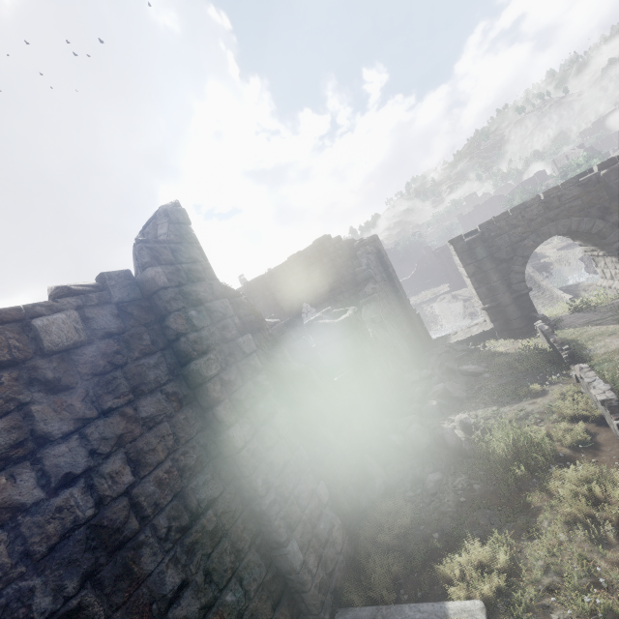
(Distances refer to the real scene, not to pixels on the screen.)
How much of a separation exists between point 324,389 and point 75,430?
496 cm

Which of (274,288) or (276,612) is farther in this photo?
(274,288)

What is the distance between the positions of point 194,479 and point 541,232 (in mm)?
16695

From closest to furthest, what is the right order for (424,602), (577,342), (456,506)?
(424,602) → (456,506) → (577,342)

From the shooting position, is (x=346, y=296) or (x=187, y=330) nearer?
(x=187, y=330)

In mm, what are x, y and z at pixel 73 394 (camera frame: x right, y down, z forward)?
(-2488, 890, 3256)

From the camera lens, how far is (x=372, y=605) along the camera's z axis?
4.30 m

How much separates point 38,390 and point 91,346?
2.21 ft

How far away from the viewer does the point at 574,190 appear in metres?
13.5

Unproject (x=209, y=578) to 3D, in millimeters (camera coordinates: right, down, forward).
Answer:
(-1163, 3129, 3596)

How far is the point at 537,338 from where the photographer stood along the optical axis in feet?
42.7

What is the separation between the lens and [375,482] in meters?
6.88

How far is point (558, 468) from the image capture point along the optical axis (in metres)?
5.32

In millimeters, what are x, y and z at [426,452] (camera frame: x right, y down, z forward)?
(2668, 3266, 7086)

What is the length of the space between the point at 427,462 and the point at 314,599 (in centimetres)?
369

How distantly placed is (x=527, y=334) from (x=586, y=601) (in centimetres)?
1364

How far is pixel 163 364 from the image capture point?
167 inches

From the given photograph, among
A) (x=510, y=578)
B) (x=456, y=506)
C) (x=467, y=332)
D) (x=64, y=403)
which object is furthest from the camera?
(x=467, y=332)

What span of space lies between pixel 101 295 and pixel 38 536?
249 centimetres

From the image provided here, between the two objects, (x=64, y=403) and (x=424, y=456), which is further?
(x=424, y=456)

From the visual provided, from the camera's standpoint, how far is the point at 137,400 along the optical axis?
3775 mm

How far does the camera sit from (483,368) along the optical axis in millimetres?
11234

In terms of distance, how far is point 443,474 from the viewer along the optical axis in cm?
651
